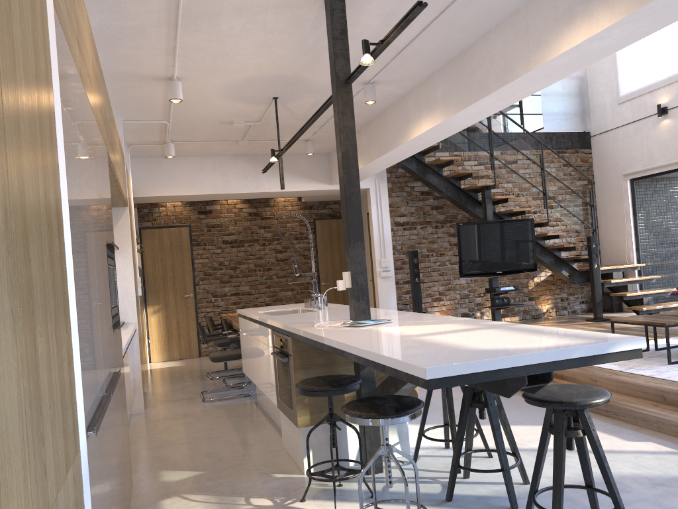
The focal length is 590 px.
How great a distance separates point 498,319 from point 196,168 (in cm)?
459

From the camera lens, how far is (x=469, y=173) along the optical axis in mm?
8047

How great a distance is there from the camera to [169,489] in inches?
137

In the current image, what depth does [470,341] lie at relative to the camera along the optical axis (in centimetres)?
221

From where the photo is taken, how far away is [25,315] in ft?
3.18

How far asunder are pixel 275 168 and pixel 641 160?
5409mm

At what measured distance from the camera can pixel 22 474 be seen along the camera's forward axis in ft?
2.84

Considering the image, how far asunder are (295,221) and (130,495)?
7.21 m

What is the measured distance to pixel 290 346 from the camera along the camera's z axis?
3557 mm

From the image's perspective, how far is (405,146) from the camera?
603cm

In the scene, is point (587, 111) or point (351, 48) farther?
point (587, 111)

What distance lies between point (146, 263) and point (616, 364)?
687 cm

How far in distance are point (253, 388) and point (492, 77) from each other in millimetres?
3738

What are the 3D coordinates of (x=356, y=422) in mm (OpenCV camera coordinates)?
(72, 647, 2393)

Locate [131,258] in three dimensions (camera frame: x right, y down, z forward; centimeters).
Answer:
(-201, -5, 569)

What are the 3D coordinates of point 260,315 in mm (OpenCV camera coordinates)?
(-627, 412, 4694)

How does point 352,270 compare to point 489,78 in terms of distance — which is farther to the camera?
point 489,78

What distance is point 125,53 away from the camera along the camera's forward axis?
416 cm

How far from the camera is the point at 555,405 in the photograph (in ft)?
7.69

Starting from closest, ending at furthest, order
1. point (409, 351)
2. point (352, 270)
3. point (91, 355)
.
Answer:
point (91, 355)
point (409, 351)
point (352, 270)

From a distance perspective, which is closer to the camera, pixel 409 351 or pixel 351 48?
pixel 409 351

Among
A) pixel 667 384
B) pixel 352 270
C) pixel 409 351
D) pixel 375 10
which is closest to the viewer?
pixel 409 351
